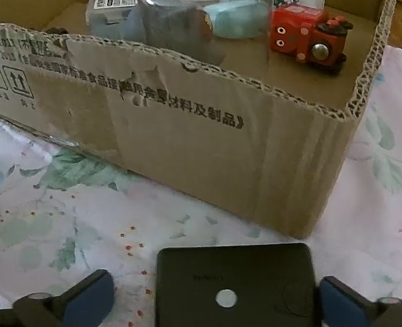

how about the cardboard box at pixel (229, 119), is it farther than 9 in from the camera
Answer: No.
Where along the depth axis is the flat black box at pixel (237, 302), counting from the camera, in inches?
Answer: ~5.1 in.
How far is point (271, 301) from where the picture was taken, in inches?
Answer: ~5.1 in.
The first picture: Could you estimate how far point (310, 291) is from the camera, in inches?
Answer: ~5.1 in.
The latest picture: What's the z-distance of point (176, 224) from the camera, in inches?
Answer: ~6.9 in.
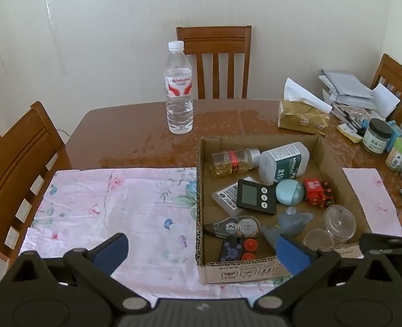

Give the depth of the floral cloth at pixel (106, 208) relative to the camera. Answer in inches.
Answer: ~15.6 in.
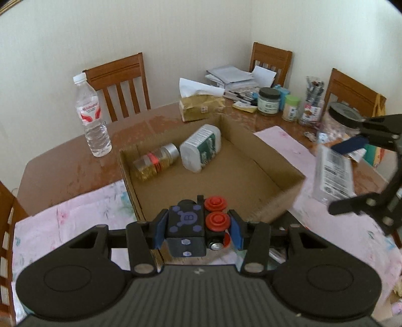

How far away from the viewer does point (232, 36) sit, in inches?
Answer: ~46.8 in.
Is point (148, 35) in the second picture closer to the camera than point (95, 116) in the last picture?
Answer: No.
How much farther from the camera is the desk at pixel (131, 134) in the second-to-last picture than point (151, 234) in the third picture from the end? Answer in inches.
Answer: 15.7 in.
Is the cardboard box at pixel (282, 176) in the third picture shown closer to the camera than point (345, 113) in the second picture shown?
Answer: Yes.
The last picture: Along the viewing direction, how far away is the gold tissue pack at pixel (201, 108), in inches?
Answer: ~20.6 in.
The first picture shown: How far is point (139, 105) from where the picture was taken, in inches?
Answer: ~5.8 in.
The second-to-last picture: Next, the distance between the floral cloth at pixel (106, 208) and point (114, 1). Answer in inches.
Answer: ~44.4 in.
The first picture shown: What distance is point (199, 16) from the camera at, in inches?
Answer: ~4.5 in.
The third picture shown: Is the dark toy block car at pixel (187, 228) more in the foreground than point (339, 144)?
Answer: Yes.
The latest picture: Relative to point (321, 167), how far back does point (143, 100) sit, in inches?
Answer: ~38.8 in.
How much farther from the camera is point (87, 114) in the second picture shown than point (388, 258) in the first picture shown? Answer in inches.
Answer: 20.3 in.
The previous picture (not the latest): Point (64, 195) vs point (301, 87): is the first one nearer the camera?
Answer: Yes.
